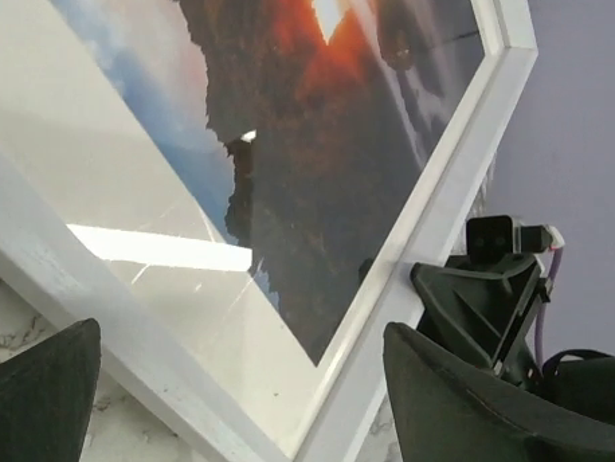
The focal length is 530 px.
Query: Depth order question: does the point at (587,316) come after the point at (438,429) going away from the camera? Return a boolean.
Result: True
Query: Depth to the point at (375,259), please. [centimetres] Digits only.
Result: 32
Query: Which is the more distant of the point at (403,89) and the point at (160,63)?
Result: point at (403,89)
